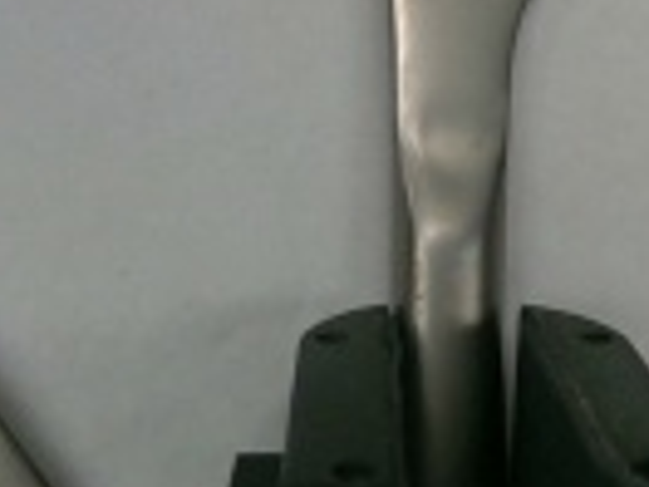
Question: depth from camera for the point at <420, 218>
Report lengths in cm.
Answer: 10.0 cm

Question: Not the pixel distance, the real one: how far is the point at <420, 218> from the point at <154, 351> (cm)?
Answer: 3.0 cm

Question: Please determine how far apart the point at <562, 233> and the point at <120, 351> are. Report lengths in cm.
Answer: 4.7 cm

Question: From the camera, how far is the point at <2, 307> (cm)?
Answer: 10.8 cm

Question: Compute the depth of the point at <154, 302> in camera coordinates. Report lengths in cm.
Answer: 10.8 cm

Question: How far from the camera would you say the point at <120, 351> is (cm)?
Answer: 10.8 cm

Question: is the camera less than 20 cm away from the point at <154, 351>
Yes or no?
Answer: yes

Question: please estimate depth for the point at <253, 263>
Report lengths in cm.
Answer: 10.9 cm

